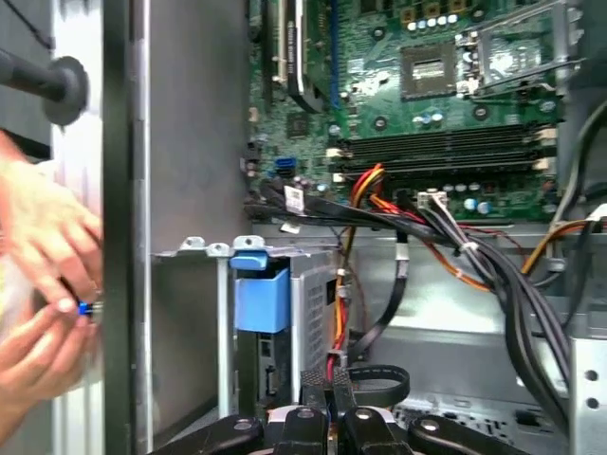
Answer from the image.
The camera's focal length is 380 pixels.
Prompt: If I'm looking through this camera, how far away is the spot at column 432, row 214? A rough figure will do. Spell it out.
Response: twenty-five centimetres

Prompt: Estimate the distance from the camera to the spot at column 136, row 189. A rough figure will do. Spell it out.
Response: twenty centimetres

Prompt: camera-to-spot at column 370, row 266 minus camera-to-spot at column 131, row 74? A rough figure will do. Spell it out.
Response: twelve centimetres

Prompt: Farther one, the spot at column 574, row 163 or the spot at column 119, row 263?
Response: the spot at column 574, row 163

